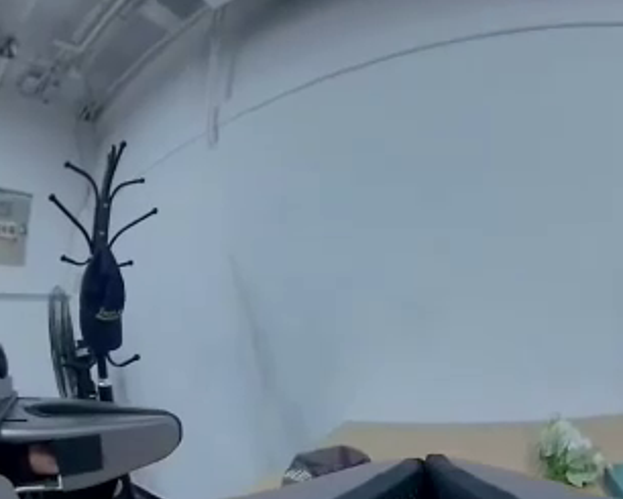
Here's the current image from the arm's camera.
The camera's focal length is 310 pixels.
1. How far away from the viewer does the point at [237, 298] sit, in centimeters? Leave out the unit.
154.1
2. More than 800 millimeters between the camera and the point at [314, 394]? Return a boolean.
True
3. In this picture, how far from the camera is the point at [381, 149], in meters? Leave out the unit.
1.235
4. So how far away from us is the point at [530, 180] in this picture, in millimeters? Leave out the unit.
878
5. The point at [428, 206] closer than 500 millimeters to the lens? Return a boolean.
False
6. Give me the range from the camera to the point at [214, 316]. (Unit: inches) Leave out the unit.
63.8
